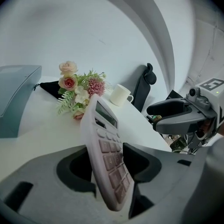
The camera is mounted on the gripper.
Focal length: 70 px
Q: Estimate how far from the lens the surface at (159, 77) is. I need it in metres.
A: Close to 0.874 metres.
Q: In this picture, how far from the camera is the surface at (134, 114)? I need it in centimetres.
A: Approximately 37.6 centimetres.
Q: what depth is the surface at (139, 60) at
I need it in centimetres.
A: That's 51.8 centimetres.
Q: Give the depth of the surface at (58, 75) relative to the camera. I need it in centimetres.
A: About 28.2 centimetres.
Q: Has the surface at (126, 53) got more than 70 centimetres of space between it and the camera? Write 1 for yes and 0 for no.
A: 0
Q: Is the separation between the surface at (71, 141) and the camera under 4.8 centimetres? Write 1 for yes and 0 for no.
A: 0
